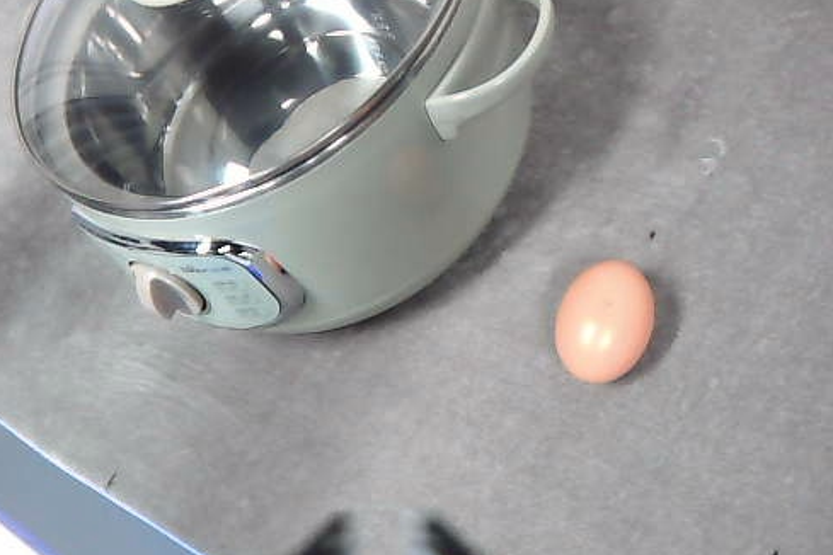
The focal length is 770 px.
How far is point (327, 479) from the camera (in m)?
0.403
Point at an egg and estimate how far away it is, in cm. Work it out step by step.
Location: (605, 322)
Endpoints: (604, 261), (604, 383)
Apparent size = 383 - 261 = 122 px
Actual size: about 5.7 cm
Depth = focal length * actual size / apparent size = 770 * 5.7 / 122 = 36.0 cm
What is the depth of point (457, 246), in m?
0.389
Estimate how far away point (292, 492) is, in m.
0.408
